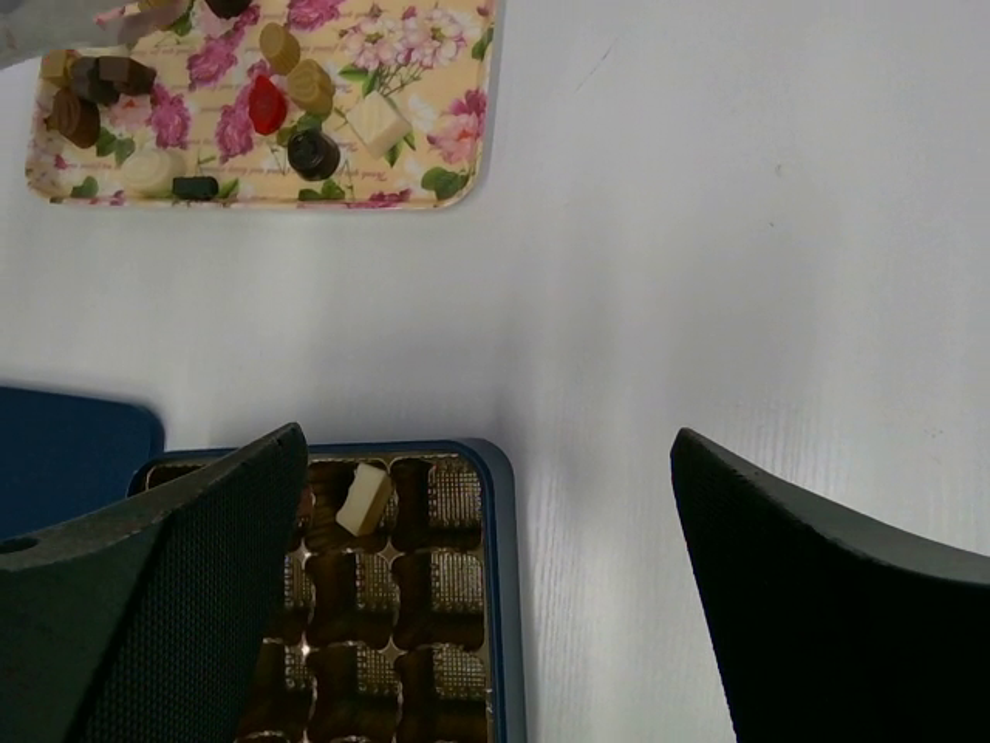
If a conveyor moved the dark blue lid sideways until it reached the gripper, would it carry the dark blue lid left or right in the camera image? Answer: right
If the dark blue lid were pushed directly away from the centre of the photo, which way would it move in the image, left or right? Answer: left
